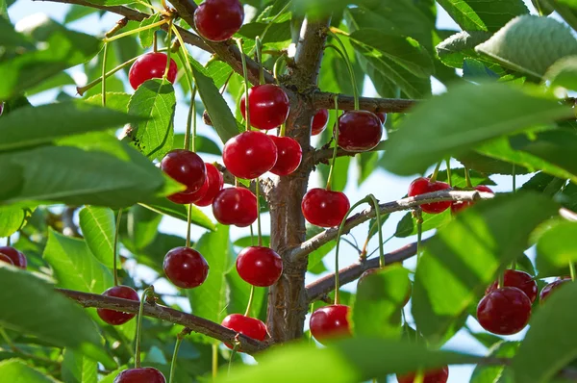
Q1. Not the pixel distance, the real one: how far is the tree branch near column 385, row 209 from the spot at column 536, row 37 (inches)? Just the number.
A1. 6

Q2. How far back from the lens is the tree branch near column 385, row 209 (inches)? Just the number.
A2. 18

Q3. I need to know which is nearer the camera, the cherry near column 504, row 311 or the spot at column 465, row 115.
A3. spot at column 465, row 115

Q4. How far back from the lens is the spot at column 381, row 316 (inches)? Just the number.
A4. 12

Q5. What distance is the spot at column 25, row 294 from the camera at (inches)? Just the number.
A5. 12

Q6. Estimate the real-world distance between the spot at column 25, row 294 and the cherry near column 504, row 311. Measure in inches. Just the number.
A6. 7

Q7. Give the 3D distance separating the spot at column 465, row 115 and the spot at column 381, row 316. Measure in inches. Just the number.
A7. 3

